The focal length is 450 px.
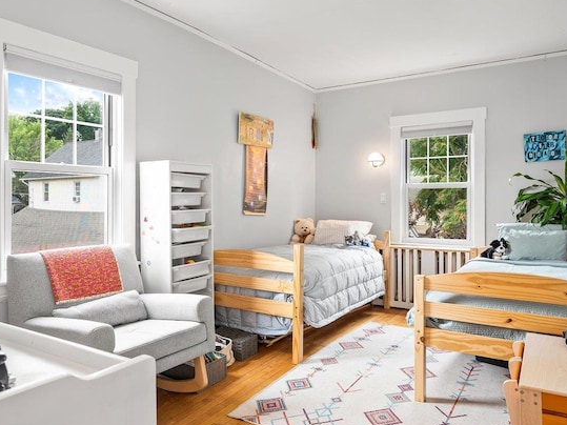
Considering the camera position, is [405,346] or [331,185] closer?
[405,346]

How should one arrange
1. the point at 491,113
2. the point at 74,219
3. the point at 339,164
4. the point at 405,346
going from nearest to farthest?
the point at 74,219 < the point at 405,346 < the point at 491,113 < the point at 339,164

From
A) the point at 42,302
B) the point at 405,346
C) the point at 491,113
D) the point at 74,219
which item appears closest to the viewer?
the point at 42,302

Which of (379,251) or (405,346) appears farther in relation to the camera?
(379,251)

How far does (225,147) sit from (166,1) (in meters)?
1.29

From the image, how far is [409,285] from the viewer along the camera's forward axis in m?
4.79

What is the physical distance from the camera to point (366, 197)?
17.0 ft

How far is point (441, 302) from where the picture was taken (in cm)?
259

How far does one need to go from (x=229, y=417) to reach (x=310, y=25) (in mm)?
2777

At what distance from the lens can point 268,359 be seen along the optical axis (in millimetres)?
3300

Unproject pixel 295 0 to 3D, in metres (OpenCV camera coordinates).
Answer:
(0.08, -1.43, 3.03)

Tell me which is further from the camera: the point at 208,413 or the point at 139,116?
the point at 139,116

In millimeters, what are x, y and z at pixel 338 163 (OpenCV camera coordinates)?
(651, -582, 5361)

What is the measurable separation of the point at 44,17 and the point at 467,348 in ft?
9.84

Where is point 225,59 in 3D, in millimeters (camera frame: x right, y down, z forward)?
(-508, -1344, 3957)

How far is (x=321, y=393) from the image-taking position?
270cm

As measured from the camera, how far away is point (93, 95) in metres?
2.95

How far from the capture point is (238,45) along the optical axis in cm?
395

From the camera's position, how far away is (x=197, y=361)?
8.64ft

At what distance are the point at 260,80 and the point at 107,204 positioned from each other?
212 centimetres

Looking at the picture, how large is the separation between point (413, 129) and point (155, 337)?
3.64 metres

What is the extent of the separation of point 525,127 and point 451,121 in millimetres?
686

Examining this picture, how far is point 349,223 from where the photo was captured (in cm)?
485
